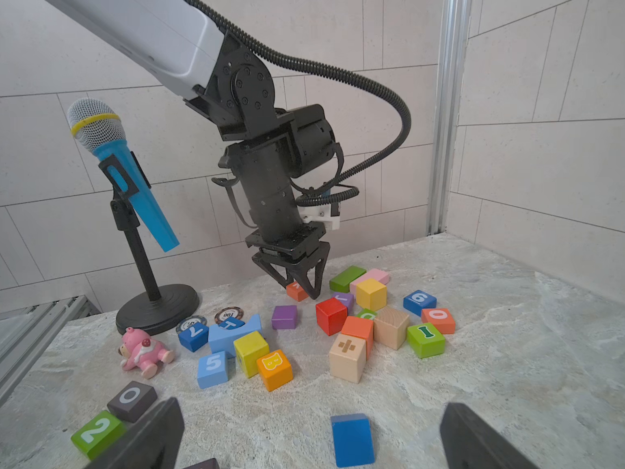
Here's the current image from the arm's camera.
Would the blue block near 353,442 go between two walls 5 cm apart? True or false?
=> true
